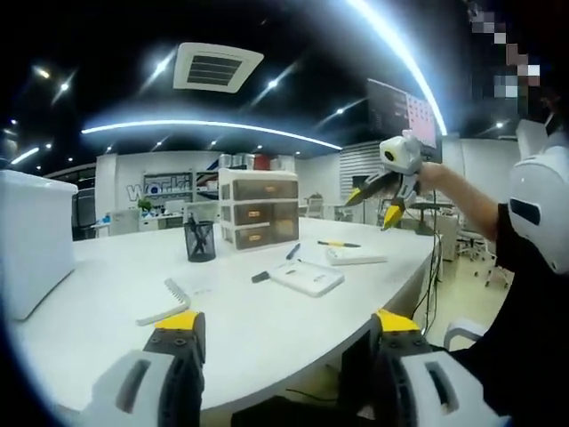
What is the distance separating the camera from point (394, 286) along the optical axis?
0.28 meters

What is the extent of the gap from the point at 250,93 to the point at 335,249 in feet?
10.65

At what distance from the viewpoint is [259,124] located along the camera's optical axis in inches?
152.27

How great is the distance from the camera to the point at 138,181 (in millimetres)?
3840

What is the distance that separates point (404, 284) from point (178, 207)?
3866 mm

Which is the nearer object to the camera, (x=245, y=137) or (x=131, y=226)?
(x=131, y=226)

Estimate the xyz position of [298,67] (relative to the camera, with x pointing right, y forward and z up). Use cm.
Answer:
(14.1, 195.8, 226.5)

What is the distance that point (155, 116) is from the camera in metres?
2.52

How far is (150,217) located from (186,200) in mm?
2538

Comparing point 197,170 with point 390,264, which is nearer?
point 390,264

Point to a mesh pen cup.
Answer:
[200, 240]

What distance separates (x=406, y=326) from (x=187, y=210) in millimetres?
2232

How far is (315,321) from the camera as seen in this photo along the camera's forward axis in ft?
0.69

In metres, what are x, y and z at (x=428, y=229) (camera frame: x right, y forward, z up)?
(0.649, 0.697, -0.016)

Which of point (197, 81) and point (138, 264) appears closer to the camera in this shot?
point (138, 264)

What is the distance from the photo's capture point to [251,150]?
223.36 inches

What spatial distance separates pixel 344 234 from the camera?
2.447ft

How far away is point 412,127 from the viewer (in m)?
0.84
